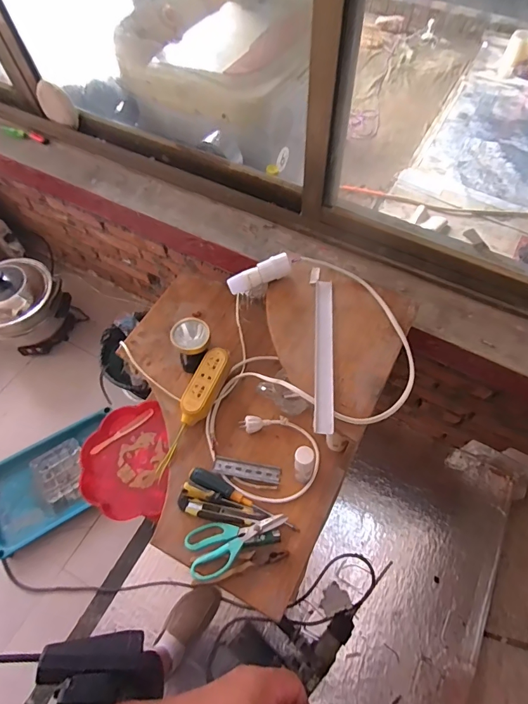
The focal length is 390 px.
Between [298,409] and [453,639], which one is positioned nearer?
[298,409]

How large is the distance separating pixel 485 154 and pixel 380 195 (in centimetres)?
74.8

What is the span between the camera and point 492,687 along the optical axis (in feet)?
2.65

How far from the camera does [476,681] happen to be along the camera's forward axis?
2.880 ft

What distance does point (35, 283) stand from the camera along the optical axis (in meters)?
1.32

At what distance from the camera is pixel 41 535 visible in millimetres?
1135

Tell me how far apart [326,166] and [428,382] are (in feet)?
1.91

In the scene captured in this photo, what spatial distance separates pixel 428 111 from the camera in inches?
92.32

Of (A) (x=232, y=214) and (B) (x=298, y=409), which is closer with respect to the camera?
(B) (x=298, y=409)

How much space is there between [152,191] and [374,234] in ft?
1.80

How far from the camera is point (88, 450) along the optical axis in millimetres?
942

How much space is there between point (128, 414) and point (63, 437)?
1.373ft

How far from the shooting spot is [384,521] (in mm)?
1105

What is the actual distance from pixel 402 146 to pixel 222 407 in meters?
2.07

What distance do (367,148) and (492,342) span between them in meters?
1.80

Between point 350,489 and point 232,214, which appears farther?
point 350,489

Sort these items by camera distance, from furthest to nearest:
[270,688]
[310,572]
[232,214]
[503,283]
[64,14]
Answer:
[64,14] > [310,572] > [232,214] > [503,283] > [270,688]

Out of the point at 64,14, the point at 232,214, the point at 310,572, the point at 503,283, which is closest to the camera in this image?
the point at 503,283

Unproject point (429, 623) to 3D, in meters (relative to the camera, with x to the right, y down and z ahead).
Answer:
(0.434, 0.712, 0.972)

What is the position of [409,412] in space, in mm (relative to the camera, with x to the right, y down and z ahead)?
(443, 184, 1157)

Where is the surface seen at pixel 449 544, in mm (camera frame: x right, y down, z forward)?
(528, 550, 1065)

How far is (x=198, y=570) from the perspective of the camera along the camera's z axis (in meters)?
0.66

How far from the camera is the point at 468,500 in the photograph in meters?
1.13
